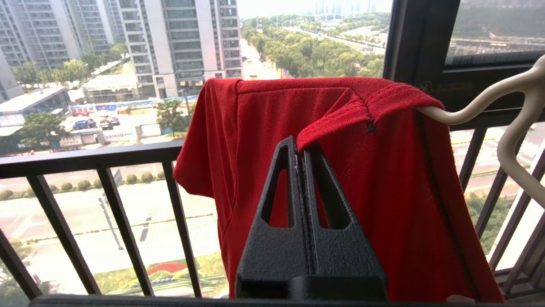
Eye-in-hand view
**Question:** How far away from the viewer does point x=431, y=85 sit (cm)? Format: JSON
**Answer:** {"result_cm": 67.5}

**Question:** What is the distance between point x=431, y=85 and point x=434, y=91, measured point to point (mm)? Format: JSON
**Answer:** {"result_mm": 19}

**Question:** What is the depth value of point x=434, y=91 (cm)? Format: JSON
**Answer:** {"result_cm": 68.2}

